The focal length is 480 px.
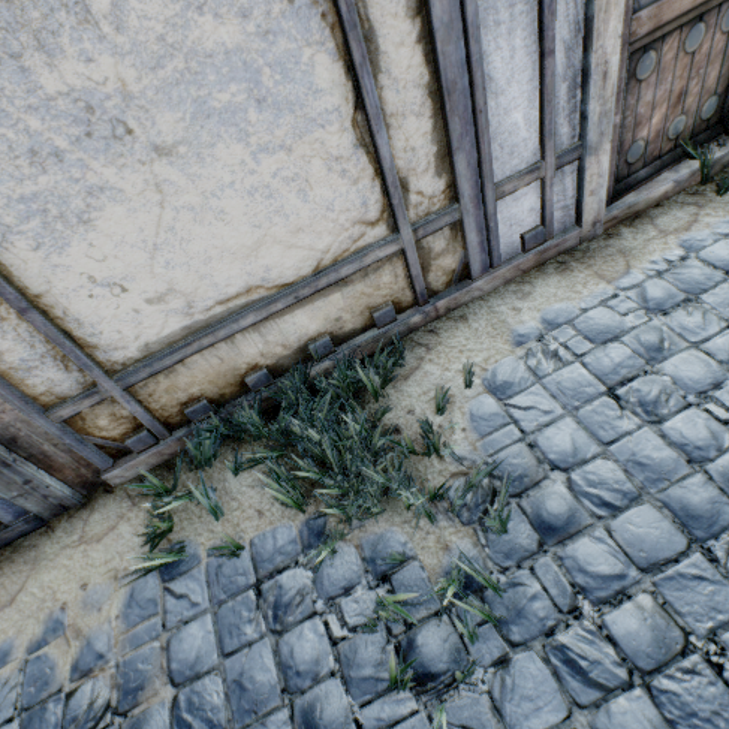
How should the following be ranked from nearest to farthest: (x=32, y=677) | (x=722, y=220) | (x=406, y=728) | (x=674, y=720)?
(x=674, y=720) → (x=406, y=728) → (x=32, y=677) → (x=722, y=220)

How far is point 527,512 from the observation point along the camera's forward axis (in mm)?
2211

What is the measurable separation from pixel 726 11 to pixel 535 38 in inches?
53.6

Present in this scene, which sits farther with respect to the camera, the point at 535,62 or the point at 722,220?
the point at 722,220

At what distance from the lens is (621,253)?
3.03 meters

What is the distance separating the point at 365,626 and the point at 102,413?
70.2 inches

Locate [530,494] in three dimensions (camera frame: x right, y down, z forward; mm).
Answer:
(766, 597, 2258)

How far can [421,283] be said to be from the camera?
9.47 feet

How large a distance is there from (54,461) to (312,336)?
1635mm

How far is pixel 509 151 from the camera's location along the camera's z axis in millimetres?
2564

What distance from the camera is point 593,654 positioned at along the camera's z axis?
72.2 inches

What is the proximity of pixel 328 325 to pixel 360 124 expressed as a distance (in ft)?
3.72

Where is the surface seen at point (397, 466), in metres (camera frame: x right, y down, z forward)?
(0.16, 0.50, 2.40)

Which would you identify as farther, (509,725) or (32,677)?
(32,677)

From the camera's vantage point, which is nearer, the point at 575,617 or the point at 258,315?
the point at 575,617

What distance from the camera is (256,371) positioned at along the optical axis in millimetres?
2855

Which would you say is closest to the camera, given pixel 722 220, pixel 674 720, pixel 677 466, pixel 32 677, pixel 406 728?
pixel 674 720

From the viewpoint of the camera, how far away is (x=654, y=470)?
2.17m

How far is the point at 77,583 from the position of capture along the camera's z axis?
2624mm

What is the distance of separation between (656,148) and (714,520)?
2.32 metres

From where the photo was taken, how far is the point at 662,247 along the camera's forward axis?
9.76 feet

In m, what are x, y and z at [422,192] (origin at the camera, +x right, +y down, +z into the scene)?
(0.31, -0.92, 2.52)

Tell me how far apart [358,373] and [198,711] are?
171 centimetres
